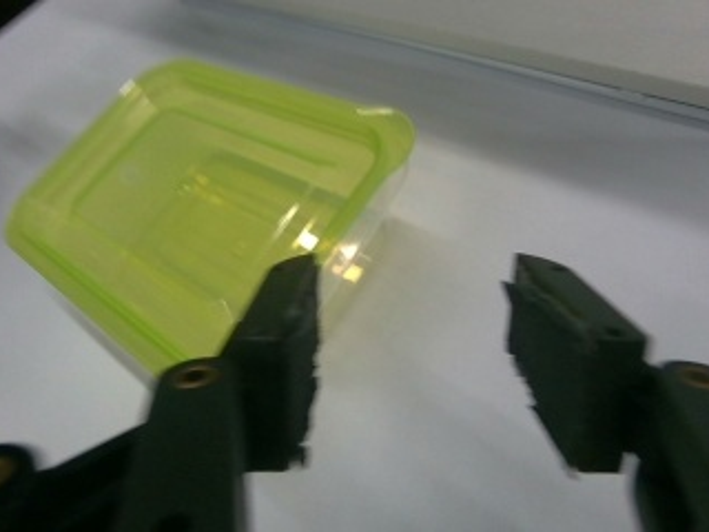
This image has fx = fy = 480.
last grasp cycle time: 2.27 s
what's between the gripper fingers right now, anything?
Nothing, it's empty
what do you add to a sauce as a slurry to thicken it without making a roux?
Cornstarch mixed with cold water
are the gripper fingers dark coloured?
Yes, black
please estimate depth for the container at (x=202, y=200)
approx. 22 centimeters
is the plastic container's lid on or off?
The lid is on.
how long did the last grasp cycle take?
The last grasp cycle took 2.27 s.
How far is the surface at (x=231, y=293) from where the picture was taken?
approx. 20 centimeters
